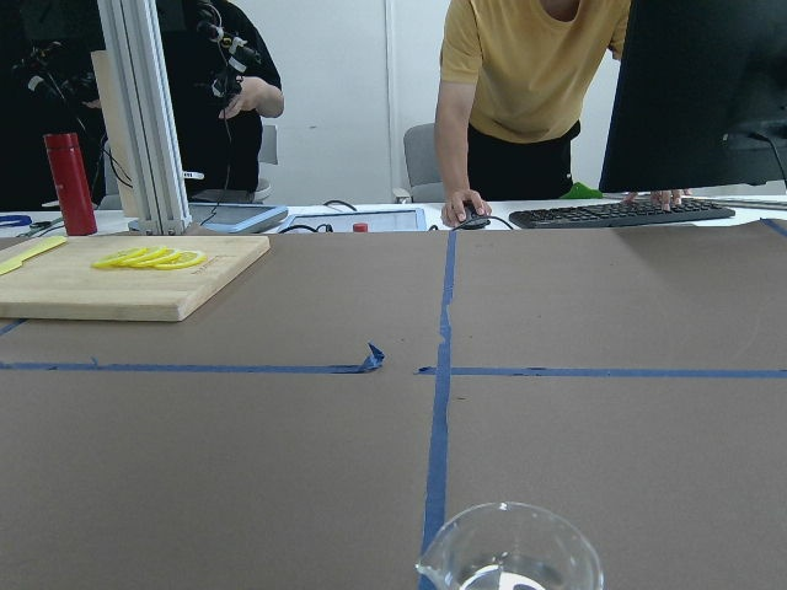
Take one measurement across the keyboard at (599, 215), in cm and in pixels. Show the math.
True size ≈ 46.1 cm
Opposite edges: (509, 220), (728, 208)
Size in pixels = √((728 − 509)² + (220 − 208)²) = 219 px
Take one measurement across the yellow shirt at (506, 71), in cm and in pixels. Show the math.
True size ≈ 40.6 cm
Opposite edges: (442, 71), (595, 71)
Size in pixels = 595 − 442 = 153 px
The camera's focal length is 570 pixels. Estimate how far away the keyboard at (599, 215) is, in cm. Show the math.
Distance = focal length × true size / size in pixels = 570 × 46.1 / 219 = 120.0 cm
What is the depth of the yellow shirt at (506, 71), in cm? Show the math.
Distance = focal length × true size / size in pixels = 570 × 40.6 / 153 = 151.3 cm
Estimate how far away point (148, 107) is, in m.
0.729
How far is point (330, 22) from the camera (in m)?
2.442
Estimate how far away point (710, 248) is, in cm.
65.4
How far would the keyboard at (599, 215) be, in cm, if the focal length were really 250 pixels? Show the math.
Distance = focal length × true size / size in pixels = 250 × 46.1 / 219 = 52.6 cm
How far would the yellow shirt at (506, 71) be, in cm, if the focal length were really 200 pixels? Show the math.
Distance = focal length × true size / size in pixels = 200 × 40.6 / 153 = 53.1 cm
